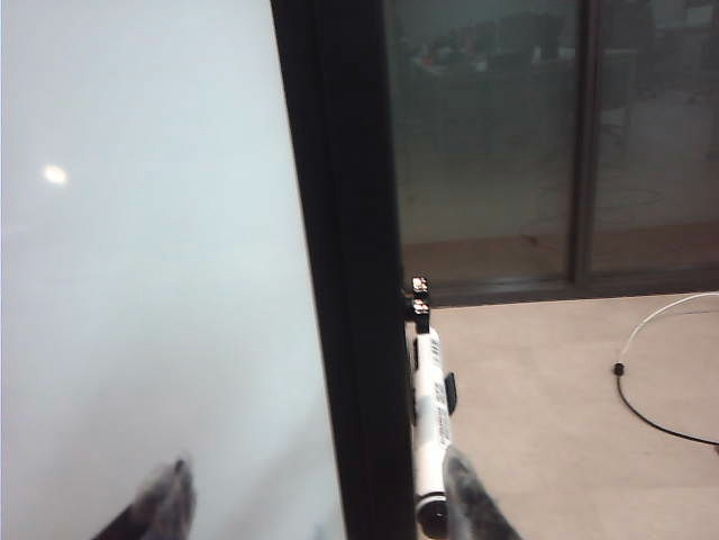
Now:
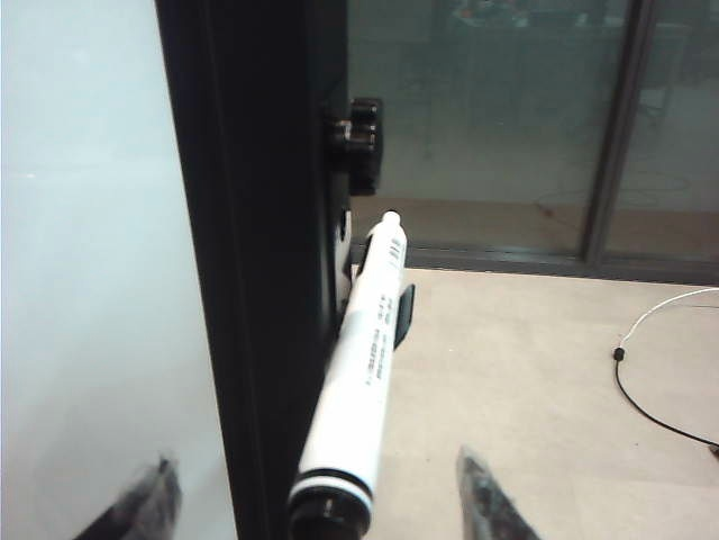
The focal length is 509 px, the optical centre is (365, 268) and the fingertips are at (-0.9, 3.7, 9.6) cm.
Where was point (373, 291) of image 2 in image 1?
[429, 382]
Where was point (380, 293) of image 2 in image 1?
[433, 382]
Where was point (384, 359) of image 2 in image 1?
[447, 426]
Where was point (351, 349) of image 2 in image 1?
[427, 423]
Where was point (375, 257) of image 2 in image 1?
[424, 356]
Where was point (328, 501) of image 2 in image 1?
[439, 507]
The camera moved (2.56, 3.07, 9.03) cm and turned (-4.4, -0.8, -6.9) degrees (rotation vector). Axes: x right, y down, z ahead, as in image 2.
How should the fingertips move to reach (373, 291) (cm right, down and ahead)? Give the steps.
Same point in image 1: (429, 382)
Lens distortion: small
Without the rotation = (429, 382) rotated by (4.4, 0.8, 6.9) degrees = (424, 349)
Parallax in y = 349 - 291 = 58 px
Pixels from centre = 349 - 268 = 81 px
Depth = (focal length * move down - pixels from centre * move ahead) / parallax = (509 * 3.07 - 81 * 9.03) / 58 = (1562.63 - 731.43) / 58 = 831.2 / 58 = 14.3 cm
Right of the camera = (x - centre x) * depth / focal length = (373 - 365) * 14.3 / 509 = 0.2 cm
Down from the camera = (y - centre y) * depth / focal length = (291 - 268) * 14.3 / 509 = 0.6 cm
From the fingertips = (right, down, depth) - fingertips = (0.2, 0.6, 14.3) - (-0.9, 3.7, 9.6) = (1.1, -3.1, 4.7) cm
Between the fingers? no
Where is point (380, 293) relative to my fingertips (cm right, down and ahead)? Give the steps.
Same point in image 1: (433, 382)
Lens distortion: small
Without the rotation = (433, 382) rotated by (4.4, 0.8, 6.9) degrees = (427, 349)
Parallax in y = 349 - 293 = 56 px
Pixels from centre = 349 - 268 = 81 px
Depth = (focal length * move down - pixels from centre * move ahead) / parallax = (509 * 3.07 - 81 * 9.03) / 56 = (1562.63 - 731.43) / 56 = 831.2 / 56 = 14.8 cm
Right of the camera = (x - centre x) * depth / focal length = (380 - 365) * 14.8 / 509 = 0.4 cm
Down from the camera = (y - centre y) * depth / focal length = (293 - 268) * 14.8 / 509 = 0.7 cm
From the fingertips = (right, down, depth) - fingertips = (0.4, 0.7, 14.8) - (-0.9, 3.7, 9.6) = (1.3, -3.0, 5.2) cm
Between the fingers? no
